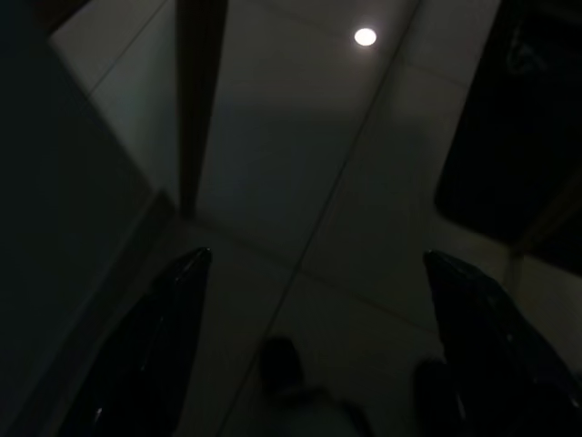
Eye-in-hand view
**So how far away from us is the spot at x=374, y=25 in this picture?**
957mm

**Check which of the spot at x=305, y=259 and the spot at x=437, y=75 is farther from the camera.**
The spot at x=437, y=75

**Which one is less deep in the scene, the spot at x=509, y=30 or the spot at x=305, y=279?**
The spot at x=305, y=279

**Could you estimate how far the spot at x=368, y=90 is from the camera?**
892mm

